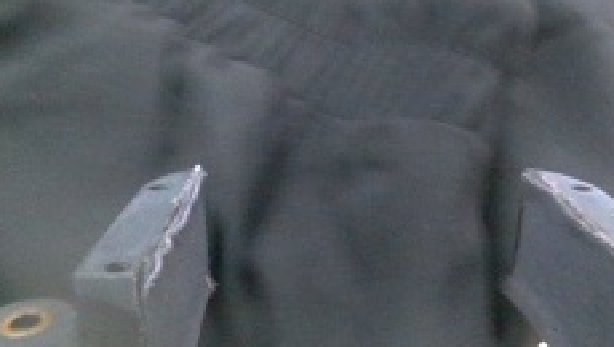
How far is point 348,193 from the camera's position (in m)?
0.14

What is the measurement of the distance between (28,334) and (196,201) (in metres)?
0.03

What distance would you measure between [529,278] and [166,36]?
0.11 metres

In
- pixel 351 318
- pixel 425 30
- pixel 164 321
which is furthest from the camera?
pixel 425 30

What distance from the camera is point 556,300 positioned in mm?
86

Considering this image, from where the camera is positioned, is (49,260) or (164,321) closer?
(164,321)

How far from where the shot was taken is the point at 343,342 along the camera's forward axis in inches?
4.60

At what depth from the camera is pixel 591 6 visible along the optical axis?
17.7 centimetres

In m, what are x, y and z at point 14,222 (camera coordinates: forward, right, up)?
(0.137, -0.069, -0.012)

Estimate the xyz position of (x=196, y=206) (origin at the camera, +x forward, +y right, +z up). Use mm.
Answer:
(91, -17, -5)

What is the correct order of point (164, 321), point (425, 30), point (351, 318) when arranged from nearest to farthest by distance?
point (164, 321) < point (351, 318) < point (425, 30)

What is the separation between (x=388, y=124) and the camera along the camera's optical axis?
147mm

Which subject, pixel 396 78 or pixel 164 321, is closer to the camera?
pixel 164 321

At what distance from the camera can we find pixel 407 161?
0.14 meters

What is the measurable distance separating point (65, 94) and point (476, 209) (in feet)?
0.35

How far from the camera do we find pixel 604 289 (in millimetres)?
74

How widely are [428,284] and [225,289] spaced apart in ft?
0.14

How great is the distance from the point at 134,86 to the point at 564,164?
4.49 inches

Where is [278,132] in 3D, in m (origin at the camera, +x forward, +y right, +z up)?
(0.145, -0.007, 0.010)

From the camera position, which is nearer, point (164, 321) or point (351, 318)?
point (164, 321)

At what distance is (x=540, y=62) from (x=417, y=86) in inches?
1.68

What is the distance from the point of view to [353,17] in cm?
16.7

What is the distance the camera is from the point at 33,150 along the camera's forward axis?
0.473 ft
